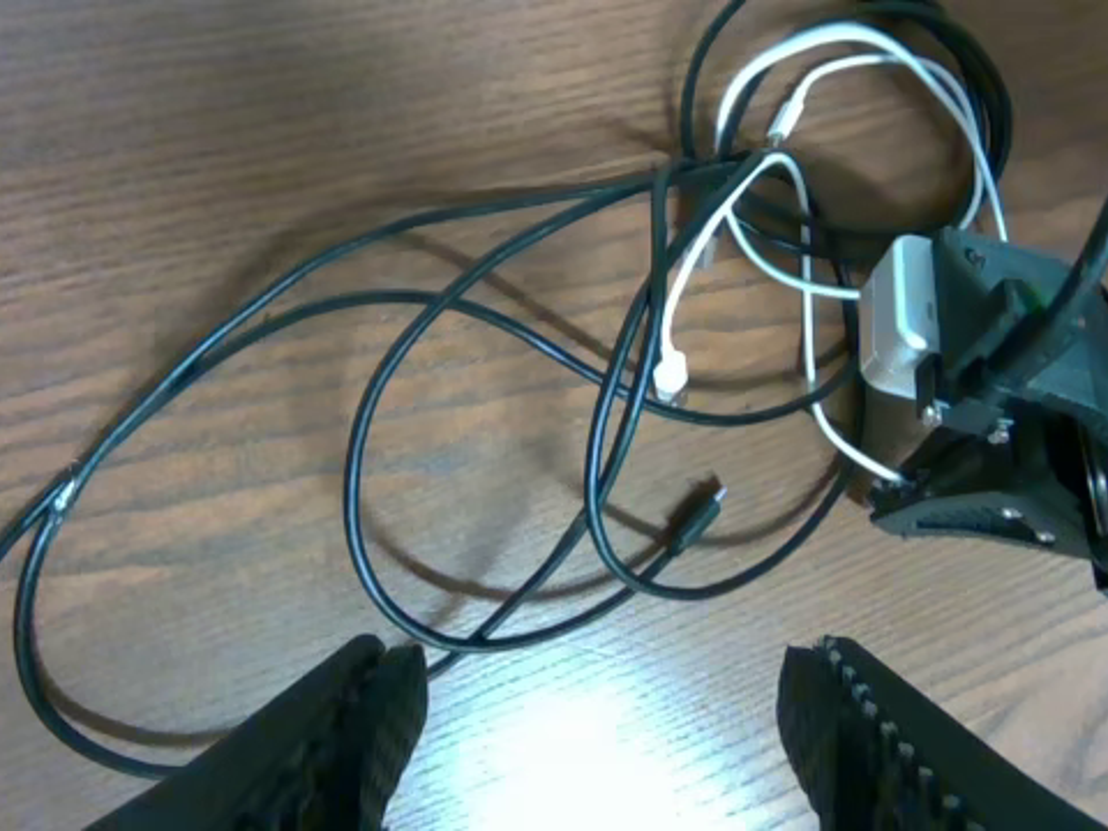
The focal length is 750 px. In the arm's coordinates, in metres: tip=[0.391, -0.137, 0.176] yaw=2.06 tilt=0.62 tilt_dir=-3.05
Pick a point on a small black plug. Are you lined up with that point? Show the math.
Small black plug: at (698, 506)
Spot straight below the gripper: (465, 560)
Gap right in the picture ~ 0.090 m
Gap up in the picture ~ 0.020 m
Picture right, in the arm's axes = (cos(yaw), sin(yaw)) = (cos(2.06), sin(2.06)) = (-0.470, 0.883)
Picture up, in the arm's axes = (-sin(yaw), cos(yaw)) = (-0.883, -0.470)
Move = gap right * picture right + gap up * picture up = 0.090 * (-0.470, 0.883) + 0.020 * (-0.883, -0.470) = (-0.060, 0.070) m
Goal = tip + move = (0.391, -0.137) + (-0.060, 0.070) = (0.331, -0.067) m
Distance to move = sqrt((-0.060)**2 + 0.070**2) = 0.092 m
Lined up (within 0.02 m)? 0.092 >= 0.02, so no
